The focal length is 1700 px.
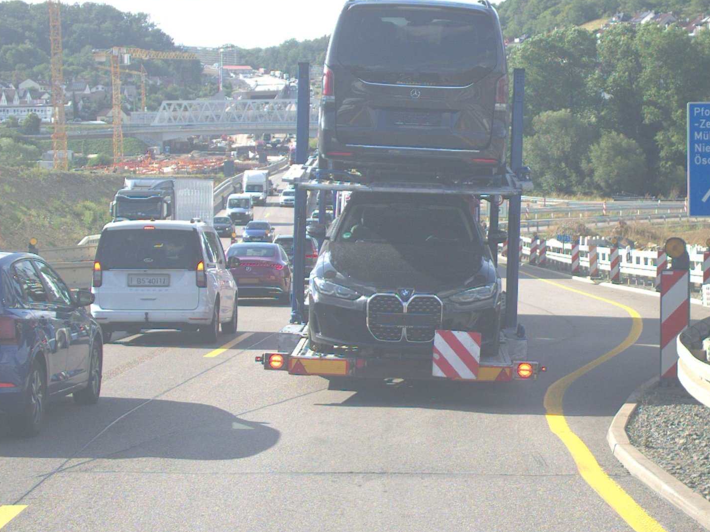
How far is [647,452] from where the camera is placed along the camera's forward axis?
1208 cm

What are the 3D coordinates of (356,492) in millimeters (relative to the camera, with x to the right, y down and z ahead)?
(12, 1412, 10669)

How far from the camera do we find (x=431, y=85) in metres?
15.9

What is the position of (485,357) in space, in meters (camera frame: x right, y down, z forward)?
(1.17, 0.82, 15.29)

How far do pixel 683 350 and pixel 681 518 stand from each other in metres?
6.58

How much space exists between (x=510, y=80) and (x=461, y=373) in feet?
9.12

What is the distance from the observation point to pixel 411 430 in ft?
46.2

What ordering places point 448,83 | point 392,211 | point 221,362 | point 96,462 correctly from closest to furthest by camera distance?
1. point 96,462
2. point 448,83
3. point 392,211
4. point 221,362

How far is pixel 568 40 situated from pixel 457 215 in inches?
92.5

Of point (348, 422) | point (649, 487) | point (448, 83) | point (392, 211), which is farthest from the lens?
point (392, 211)

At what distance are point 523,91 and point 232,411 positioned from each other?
401 centimetres

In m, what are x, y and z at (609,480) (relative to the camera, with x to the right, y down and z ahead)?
(1.68, 1.41, 11.19)

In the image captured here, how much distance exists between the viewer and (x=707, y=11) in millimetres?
15885

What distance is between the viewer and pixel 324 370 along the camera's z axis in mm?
15502

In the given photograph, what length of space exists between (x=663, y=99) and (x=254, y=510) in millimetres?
7618

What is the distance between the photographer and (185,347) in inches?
971

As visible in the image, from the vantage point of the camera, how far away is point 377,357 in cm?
1701

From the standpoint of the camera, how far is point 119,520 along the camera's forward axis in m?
9.49

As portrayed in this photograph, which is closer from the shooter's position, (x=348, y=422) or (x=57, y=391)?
(x=57, y=391)

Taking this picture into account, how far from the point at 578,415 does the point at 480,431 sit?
1.58 m

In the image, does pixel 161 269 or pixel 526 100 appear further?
pixel 161 269

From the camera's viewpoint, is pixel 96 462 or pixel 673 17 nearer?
pixel 96 462

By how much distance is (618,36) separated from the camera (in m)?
15.9
